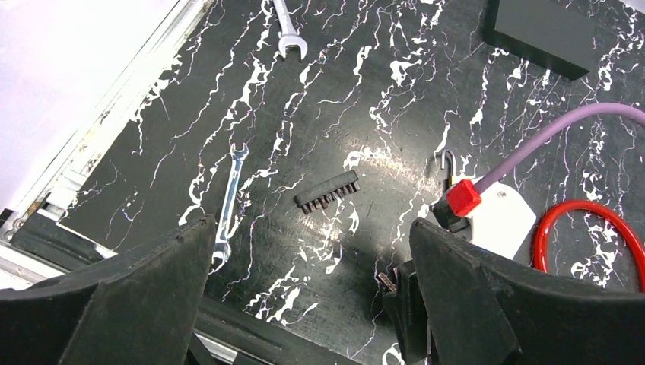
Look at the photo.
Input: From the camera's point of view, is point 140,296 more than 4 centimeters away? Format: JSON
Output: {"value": true}
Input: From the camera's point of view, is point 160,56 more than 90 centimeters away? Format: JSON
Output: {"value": false}
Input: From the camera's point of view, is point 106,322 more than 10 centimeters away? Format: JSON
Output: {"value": false}
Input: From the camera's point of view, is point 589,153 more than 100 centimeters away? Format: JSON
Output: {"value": false}
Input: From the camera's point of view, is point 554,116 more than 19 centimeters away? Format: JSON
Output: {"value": true}
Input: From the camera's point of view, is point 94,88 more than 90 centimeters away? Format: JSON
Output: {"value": false}
